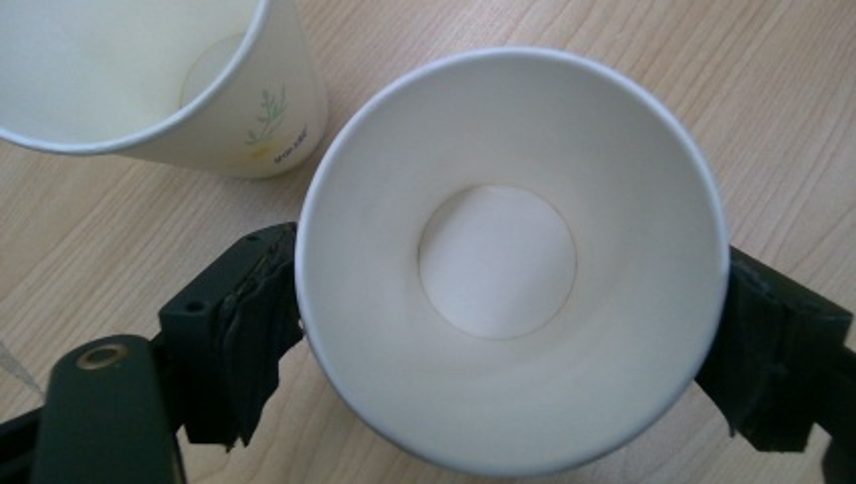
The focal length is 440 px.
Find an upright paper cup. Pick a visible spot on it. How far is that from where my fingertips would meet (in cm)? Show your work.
Where the fingertips would meet: at (465, 271), depth ≈ 11.4 cm
Upright paper cup: at (511, 259), depth ≈ 12.7 cm
Forward = object depth − fingertip depth = 12.7 − 11.4 = 1.3 cm
Right of the fingertips ≈ 1.5 cm
Down from the fingertips ≈ -0.2 cm
Total distance = √(forward² + right² + down²) = √(1.3² + 1.5² + (-0.2)²) = 2.0 cm
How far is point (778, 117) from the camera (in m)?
0.156
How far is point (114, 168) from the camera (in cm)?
16.2
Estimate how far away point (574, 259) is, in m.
0.121
